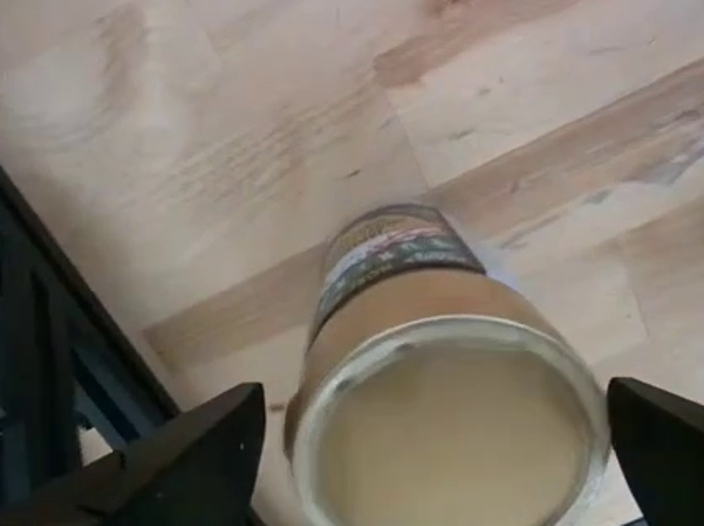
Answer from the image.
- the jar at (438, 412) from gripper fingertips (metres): 0.014
